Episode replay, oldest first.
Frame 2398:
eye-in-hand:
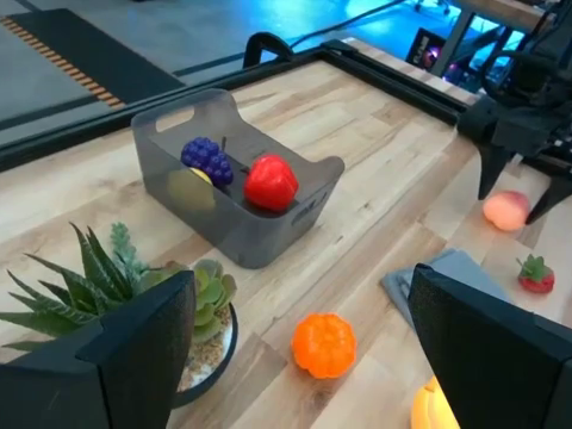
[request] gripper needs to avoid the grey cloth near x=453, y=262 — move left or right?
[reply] Left
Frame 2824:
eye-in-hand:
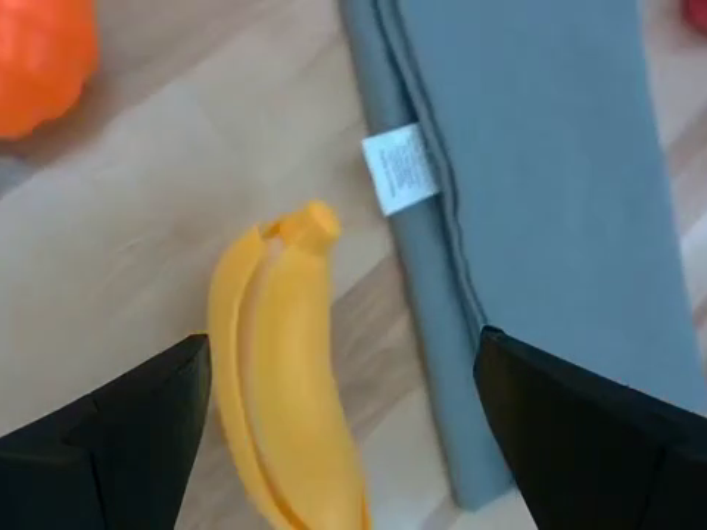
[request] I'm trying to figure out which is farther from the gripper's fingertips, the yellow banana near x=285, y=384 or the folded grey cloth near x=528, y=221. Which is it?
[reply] The folded grey cloth
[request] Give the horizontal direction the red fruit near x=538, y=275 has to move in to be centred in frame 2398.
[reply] Left
